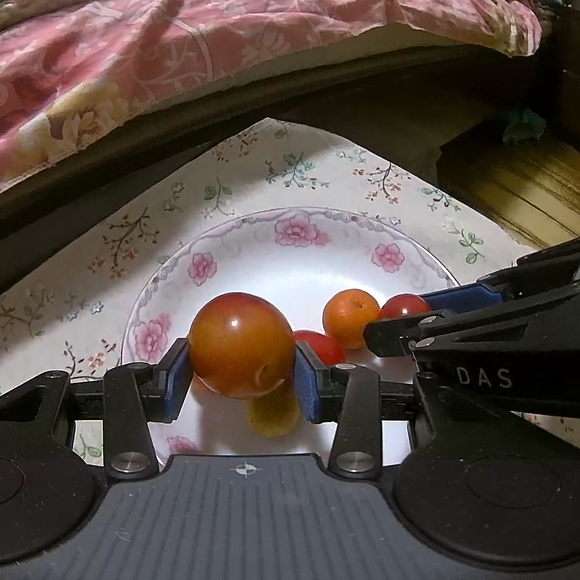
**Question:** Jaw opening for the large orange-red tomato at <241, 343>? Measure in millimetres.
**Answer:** 39

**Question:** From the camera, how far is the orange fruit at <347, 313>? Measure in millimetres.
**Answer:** 190

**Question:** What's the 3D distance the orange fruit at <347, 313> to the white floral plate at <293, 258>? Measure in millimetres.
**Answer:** 62

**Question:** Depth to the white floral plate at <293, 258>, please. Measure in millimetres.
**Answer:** 240

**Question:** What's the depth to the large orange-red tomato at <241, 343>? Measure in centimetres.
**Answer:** 12.8

